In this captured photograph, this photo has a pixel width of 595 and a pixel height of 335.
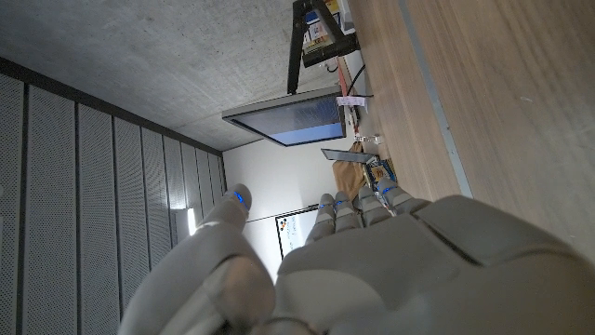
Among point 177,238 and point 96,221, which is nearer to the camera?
point 96,221

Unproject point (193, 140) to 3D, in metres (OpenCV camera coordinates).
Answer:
(-1.109, -0.359, 2.184)

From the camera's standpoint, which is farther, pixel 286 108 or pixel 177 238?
pixel 177 238

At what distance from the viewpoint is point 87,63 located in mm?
1122

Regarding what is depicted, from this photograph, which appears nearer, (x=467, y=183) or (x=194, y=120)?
(x=467, y=183)

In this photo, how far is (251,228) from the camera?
7.973ft

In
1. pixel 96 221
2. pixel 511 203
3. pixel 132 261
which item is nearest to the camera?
pixel 511 203

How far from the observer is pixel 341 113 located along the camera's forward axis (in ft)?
2.42

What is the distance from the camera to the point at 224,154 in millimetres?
2606

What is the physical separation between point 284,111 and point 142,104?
145.1cm

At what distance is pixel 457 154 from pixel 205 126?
209.8cm

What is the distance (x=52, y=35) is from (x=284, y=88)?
1254 mm

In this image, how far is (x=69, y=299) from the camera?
1054 mm

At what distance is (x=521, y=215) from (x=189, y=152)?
7.641ft

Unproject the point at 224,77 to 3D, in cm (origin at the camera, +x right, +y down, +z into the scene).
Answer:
(-51.5, -64.0, 143.4)

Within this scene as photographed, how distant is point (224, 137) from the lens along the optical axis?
2.29m

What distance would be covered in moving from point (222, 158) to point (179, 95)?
115.6 cm

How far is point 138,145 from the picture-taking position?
159.1 centimetres

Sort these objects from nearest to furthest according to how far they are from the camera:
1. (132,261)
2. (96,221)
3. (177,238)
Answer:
1. (96,221)
2. (132,261)
3. (177,238)

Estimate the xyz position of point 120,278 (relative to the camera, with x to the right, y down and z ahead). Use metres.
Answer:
(-1.114, 0.579, 1.290)

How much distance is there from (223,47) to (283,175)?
4.609 feet

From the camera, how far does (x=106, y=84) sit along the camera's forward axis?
1.27m

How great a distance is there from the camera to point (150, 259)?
149.2 cm
